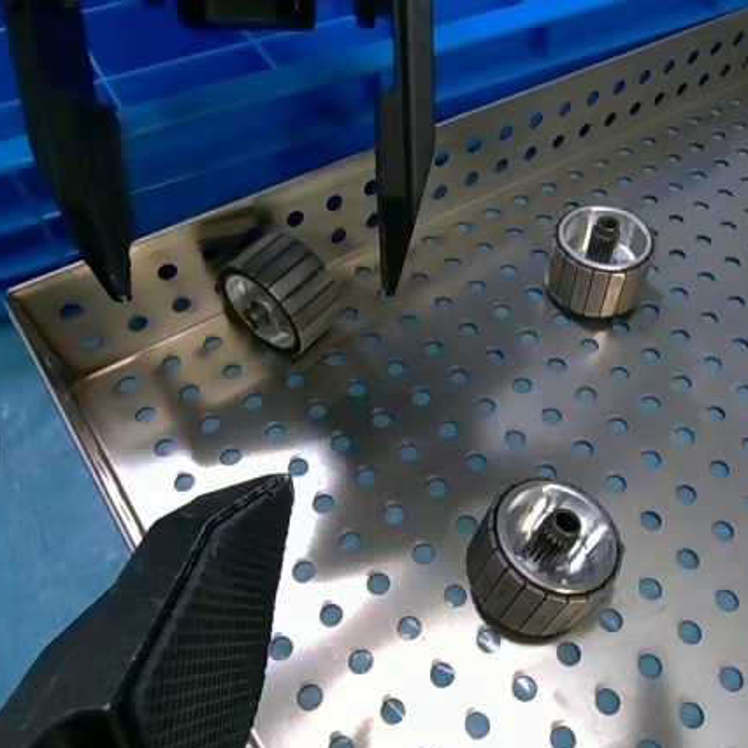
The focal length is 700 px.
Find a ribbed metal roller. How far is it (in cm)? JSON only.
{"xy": [280, 290], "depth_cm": 20.9}
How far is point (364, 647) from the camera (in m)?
0.175
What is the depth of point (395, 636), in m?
0.177
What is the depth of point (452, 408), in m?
0.219
